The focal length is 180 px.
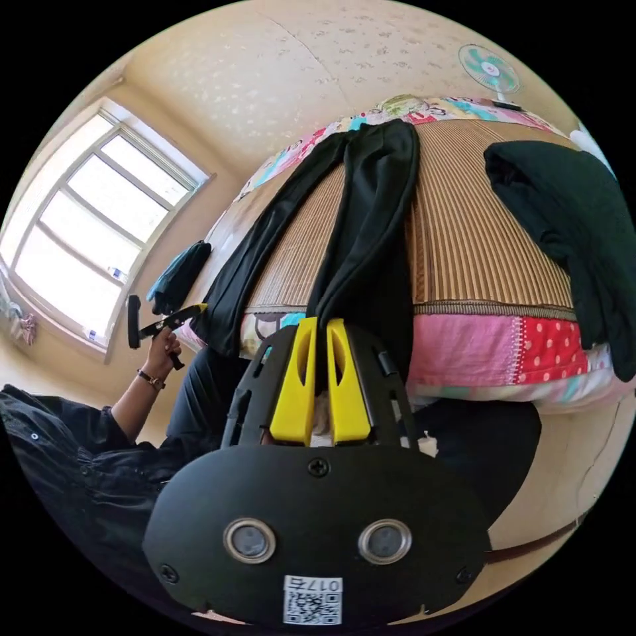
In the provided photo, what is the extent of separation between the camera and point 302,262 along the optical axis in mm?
337

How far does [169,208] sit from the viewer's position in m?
1.28

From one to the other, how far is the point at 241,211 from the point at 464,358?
1.14 metres

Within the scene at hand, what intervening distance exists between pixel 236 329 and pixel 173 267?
71.4 centimetres

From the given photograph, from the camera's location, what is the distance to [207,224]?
1.47m

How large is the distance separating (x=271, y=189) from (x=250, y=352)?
0.82 m

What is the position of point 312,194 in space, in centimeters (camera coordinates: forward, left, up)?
(45.3, 1.3, 37.6)

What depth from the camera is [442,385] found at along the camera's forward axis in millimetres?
175

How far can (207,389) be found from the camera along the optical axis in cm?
44.2

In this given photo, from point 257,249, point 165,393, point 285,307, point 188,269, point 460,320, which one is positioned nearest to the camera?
point 460,320

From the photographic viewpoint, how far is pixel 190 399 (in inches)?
16.98

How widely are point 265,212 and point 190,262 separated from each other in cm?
52.4

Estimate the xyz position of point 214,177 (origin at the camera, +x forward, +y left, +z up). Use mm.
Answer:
(1402, 1088, 1561)

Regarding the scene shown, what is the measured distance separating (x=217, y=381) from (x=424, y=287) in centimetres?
51.7

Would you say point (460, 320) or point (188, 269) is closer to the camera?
point (460, 320)

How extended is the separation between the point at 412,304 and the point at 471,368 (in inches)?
3.78

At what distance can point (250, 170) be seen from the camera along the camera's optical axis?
153.7 cm

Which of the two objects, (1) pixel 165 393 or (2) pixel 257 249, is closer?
(2) pixel 257 249

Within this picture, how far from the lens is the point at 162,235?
1.17 m

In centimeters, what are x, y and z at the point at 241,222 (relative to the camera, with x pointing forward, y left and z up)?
(74.8, 35.5, 48.1)

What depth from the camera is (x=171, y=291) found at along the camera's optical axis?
0.71m

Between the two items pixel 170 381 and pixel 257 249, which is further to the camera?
pixel 170 381

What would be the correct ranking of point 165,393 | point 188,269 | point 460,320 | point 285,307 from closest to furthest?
point 460,320
point 285,307
point 188,269
point 165,393
